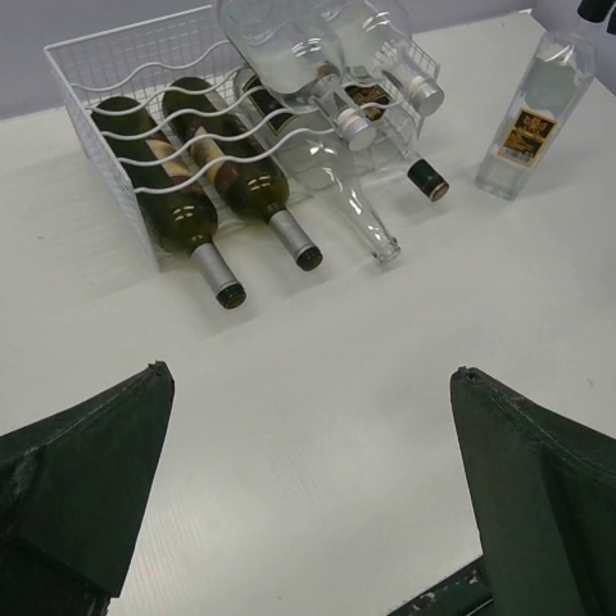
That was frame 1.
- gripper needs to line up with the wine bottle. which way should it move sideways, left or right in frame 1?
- Left
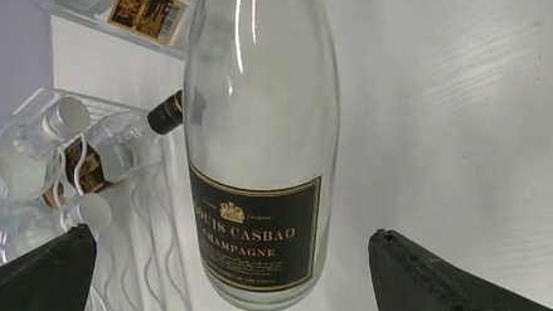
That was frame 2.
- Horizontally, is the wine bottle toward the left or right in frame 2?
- Left
